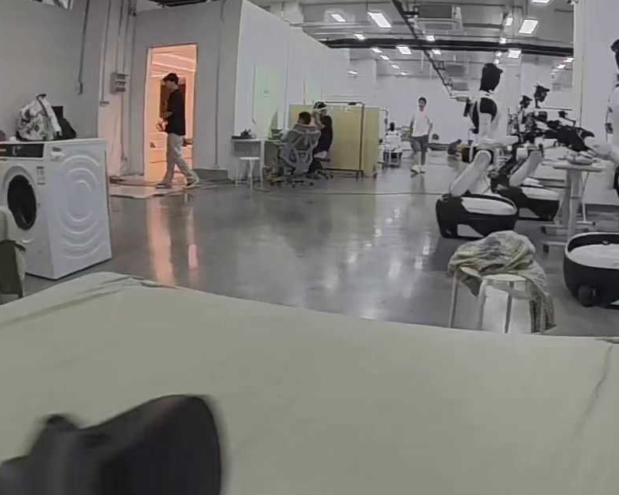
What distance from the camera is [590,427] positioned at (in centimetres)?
60.0

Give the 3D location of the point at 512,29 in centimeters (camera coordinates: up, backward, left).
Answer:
(407.0, -713.2, -363.2)

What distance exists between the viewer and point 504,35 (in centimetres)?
733.4

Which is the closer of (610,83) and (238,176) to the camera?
(610,83)

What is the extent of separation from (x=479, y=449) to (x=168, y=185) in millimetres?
7180

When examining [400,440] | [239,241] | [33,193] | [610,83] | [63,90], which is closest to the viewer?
[400,440]

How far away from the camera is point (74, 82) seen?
7.363 m

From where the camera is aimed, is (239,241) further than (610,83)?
No

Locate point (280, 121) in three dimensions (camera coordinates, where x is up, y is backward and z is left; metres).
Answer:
(2.355, -8.456, 0.599)

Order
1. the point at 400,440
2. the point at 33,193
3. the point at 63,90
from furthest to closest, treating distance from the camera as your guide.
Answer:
the point at 63,90 → the point at 33,193 → the point at 400,440

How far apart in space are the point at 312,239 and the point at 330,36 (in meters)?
5.523

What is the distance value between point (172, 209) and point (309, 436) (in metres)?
5.138

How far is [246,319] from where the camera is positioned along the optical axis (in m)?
1.120

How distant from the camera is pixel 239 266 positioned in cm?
329.5

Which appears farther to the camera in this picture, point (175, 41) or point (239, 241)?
point (175, 41)

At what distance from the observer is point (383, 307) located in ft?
8.254

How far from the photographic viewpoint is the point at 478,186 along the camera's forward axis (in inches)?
168.98

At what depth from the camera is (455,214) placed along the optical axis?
3.797 meters

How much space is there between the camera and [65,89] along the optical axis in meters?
7.218

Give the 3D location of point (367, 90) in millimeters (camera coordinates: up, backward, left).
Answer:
(2860, -7921, -995)

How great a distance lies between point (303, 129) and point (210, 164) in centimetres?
180.7

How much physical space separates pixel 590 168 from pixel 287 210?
11.232ft

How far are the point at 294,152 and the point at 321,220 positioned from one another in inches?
108.40
